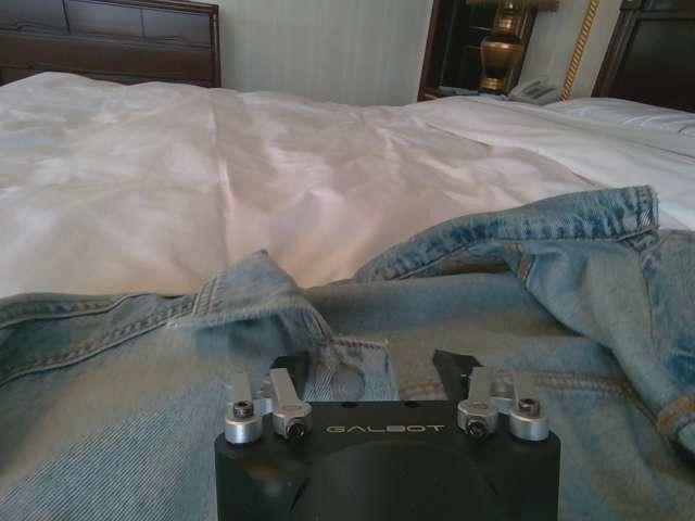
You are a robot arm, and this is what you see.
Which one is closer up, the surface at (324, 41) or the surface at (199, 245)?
surface at (199, 245)
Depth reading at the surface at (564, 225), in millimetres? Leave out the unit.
298
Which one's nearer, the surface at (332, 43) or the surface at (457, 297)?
surface at (457, 297)
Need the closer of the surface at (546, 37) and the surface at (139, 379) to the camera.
surface at (139, 379)
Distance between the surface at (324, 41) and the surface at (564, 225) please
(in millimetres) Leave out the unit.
3273
